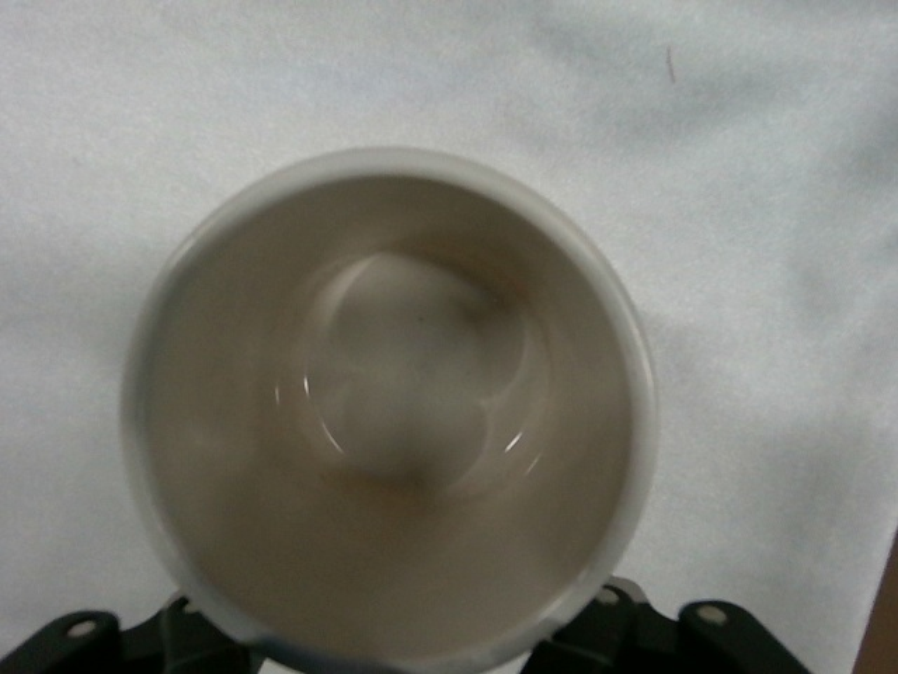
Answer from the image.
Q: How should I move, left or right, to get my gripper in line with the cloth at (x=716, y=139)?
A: Right, that's it.
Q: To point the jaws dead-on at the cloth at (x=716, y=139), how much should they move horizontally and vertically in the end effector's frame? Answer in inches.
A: The in-plane displacement from the gripper axis to the cloth at (x=716, y=139) amounts to 3.7 in right and 4.8 in up.
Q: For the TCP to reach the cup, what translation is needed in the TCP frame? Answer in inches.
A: Shift 0.3 in left, 1.6 in up and 0.2 in forward.
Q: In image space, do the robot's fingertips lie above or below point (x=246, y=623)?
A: In the shot, the robot's fingertips are above point (x=246, y=623).
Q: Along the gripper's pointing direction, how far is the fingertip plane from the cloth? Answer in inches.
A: Roughly 0.7 in ahead of the tips.
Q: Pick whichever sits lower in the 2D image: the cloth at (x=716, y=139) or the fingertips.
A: The fingertips are lower in the 2D image.
